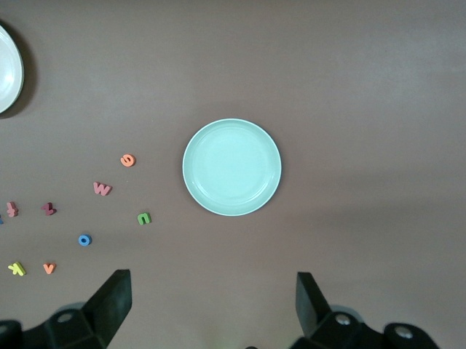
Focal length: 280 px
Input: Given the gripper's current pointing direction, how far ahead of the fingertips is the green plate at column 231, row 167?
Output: 16.8 inches forward.
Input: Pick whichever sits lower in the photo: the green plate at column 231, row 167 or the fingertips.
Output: The fingertips.
